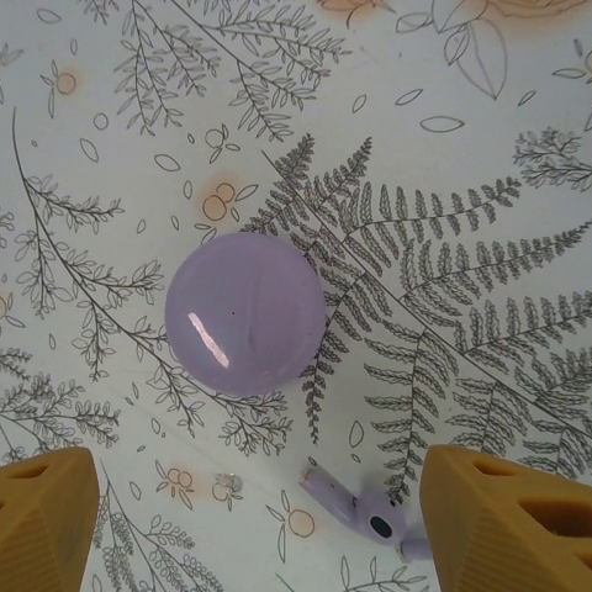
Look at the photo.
Prompt: whats the distance gripper tips -> the round pale purple charging case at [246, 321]
Report lengths in inches.
Response: The round pale purple charging case is 2.1 inches away.

